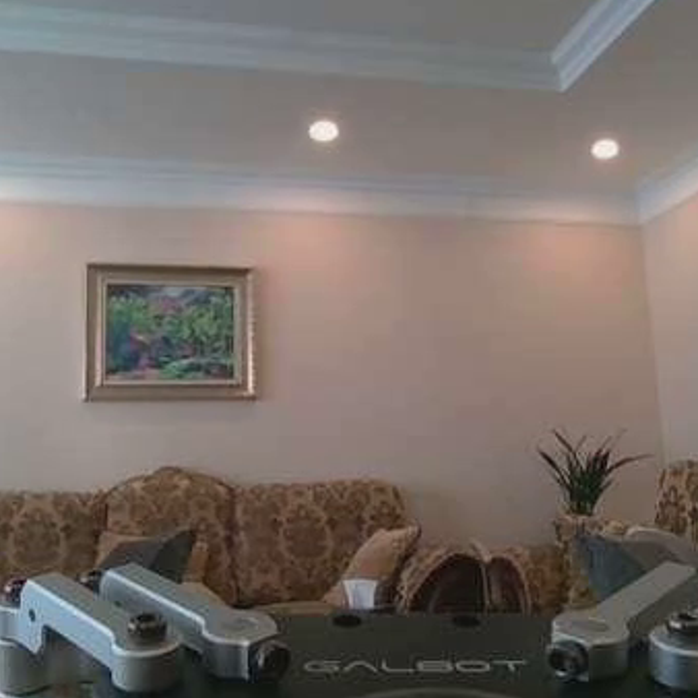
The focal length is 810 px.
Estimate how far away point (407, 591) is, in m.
2.977
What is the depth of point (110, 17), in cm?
295.4
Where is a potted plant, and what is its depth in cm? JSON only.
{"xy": [585, 480], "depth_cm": 386.3}
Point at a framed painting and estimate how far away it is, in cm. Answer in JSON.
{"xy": [168, 329], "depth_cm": 383.8}
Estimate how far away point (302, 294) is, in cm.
403.7
